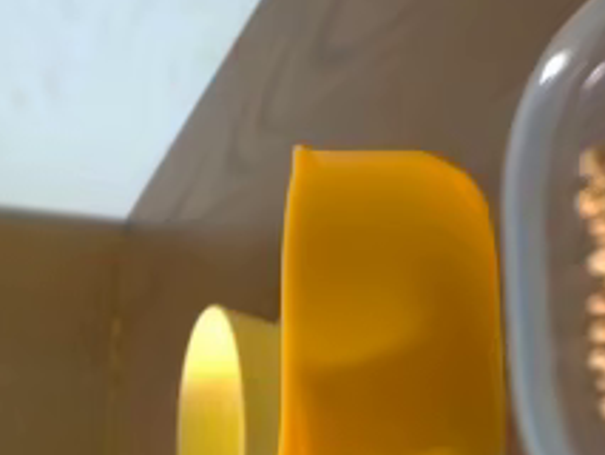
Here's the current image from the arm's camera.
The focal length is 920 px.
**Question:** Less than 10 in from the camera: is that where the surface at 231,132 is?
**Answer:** Nope.

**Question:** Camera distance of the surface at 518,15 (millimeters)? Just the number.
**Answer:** 370

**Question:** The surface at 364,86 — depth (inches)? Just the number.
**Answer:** 19.8

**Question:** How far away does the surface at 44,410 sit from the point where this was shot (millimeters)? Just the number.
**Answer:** 1134

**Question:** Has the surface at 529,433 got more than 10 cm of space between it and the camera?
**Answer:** Yep.

